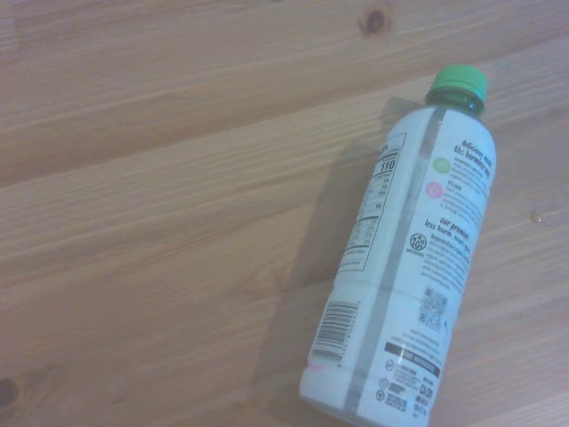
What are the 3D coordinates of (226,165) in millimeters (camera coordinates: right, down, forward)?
(-33, -30, 324)

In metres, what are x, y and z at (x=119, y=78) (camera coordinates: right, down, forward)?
(-0.101, -0.085, 0.340)

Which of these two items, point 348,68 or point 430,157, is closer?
point 430,157

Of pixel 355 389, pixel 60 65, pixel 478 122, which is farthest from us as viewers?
pixel 60 65

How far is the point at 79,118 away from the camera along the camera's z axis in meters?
0.330

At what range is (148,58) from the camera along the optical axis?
0.345 meters

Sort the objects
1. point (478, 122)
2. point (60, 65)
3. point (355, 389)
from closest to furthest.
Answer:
point (355, 389) → point (478, 122) → point (60, 65)

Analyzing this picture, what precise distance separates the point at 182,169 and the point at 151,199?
25mm

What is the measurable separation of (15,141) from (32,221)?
52 mm

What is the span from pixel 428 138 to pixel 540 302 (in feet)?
0.381

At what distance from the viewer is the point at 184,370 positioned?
11.23 inches

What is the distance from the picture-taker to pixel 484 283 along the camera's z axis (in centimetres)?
30.6

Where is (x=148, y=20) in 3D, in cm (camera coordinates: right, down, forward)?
(-8.6, -12.7, 35.4)

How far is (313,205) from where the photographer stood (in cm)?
31.8

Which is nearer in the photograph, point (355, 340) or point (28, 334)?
point (355, 340)

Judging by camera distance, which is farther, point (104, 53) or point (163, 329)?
point (104, 53)

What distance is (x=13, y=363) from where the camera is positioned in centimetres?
28.3

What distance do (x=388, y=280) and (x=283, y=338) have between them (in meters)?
0.075

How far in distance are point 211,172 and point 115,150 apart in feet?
0.190

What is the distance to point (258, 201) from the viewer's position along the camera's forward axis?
0.317m

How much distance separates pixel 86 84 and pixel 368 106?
0.570 ft

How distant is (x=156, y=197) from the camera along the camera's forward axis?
31.6 centimetres

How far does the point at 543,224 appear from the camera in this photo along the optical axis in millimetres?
319
